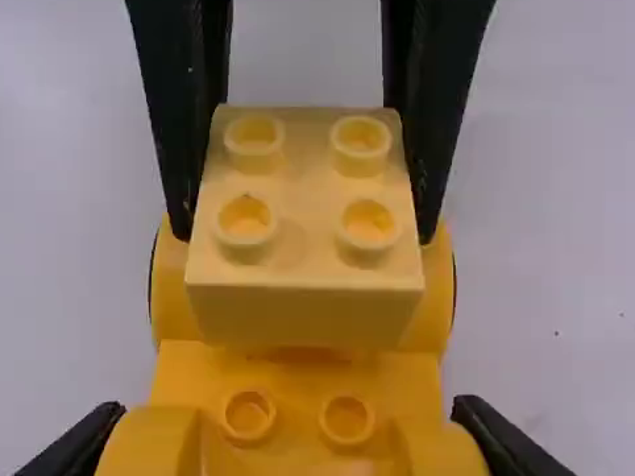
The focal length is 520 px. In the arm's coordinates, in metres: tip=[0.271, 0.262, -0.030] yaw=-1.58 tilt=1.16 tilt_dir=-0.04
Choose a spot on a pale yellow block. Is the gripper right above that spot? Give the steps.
Pale yellow block: pixel (306, 222)
Spot straight below the gripper: (293, 429)
Offset right in the picture ≈ 0.000 m
Offset up in the picture ≈ 0.015 m
Picture right, in the arm's axes = (cos(yaw), sin(yaw)) = (cos(-1.58), sin(-1.58)) = (-0.009, -1.000)
Picture up, in the arm's axes = (-sin(yaw), cos(yaw)) = (1.000, -0.009)
Move = offset right × picture right + offset up × picture up = 0.000 × (-0.009, -1.000) + 0.015 × (1.000, -0.009) = (0.015, 0.000) m
Goal = tip + move = (0.271, 0.262) + (0.015, 0.000) = (0.286, 0.262) m
Distance to move = √(0.015² + 0.000²) = 0.015 m
Lined up (within 0.02 m)? 0.015 < 0.02, so yes
